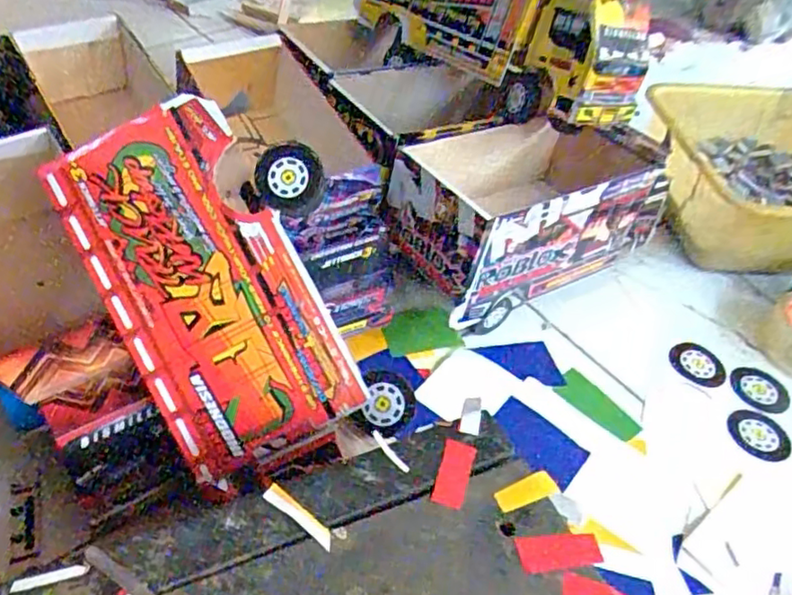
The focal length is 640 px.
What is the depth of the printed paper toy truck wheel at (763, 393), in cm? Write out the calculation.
Edge pixels: (730, 373), (789, 406)
Physical size ≈ 6.9 cm
Size in the image = √((789 − 730)² + (406 − 373)²) = 68 px
Depth = focal length × physical size ÷ size in the image = 640 × 6.9 ÷ 68 = 64.9 cm
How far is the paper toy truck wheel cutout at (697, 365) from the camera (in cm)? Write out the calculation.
Edge pixels: (671, 348), (724, 382)
Physical size ≈ 6.7 cm
Size in the image = √((724 − 671)² + (382 − 348)²) = 63 px
Depth = focal length × physical size ÷ size in the image = 640 × 6.7 ÷ 63 = 68.1 cm
